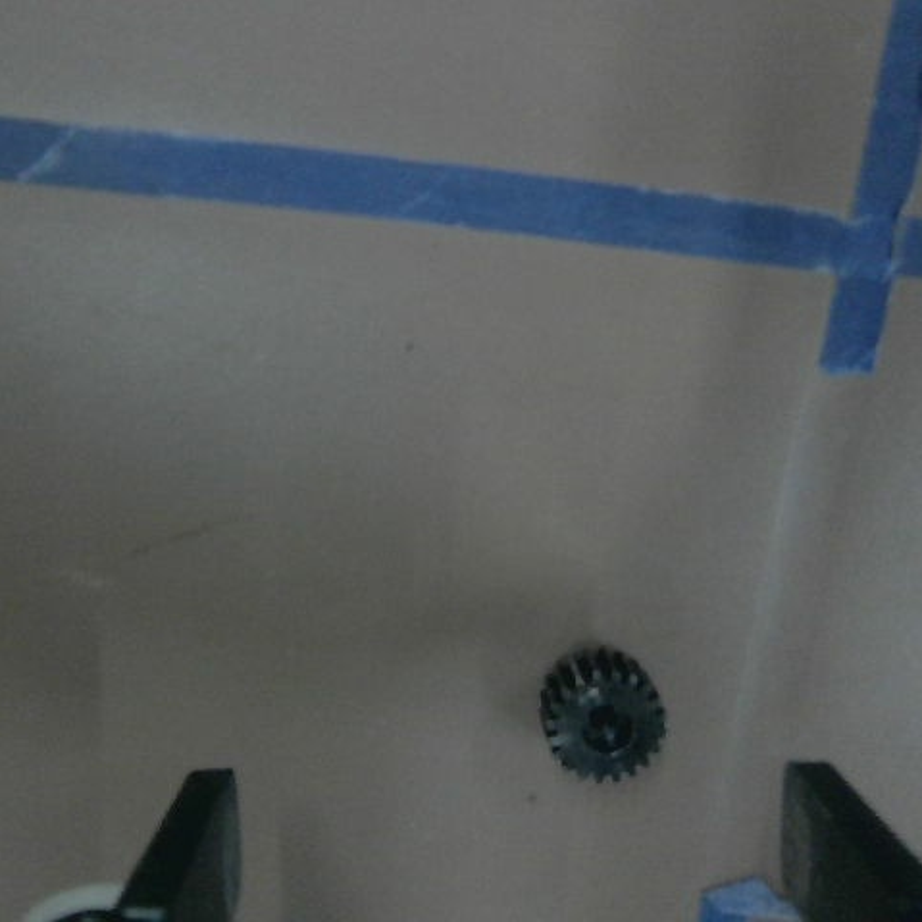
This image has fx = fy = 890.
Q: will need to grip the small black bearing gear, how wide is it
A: 0.022 metres
